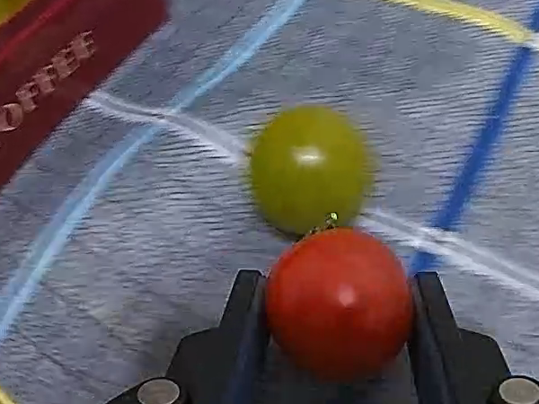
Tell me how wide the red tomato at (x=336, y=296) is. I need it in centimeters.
around 3.0 cm
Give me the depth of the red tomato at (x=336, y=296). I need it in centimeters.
around 10.1 cm
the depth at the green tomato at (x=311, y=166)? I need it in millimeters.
around 139 mm
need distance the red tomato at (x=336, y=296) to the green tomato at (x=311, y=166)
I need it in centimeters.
around 4.5 cm
